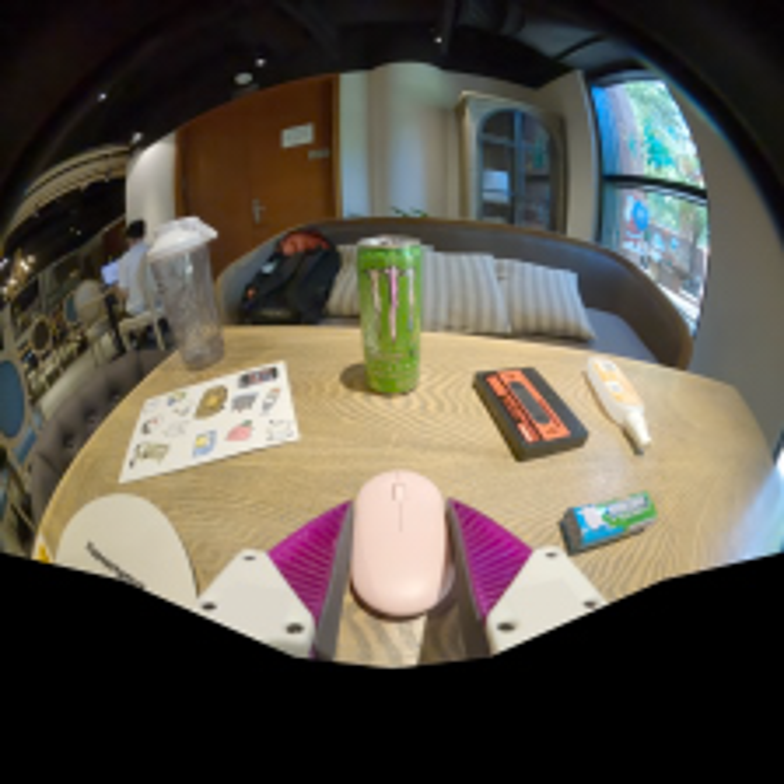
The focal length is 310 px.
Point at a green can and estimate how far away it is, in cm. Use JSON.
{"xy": [386, 267], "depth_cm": 23.8}
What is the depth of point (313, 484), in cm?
22.4
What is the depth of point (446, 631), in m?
0.132
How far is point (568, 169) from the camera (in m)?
1.608
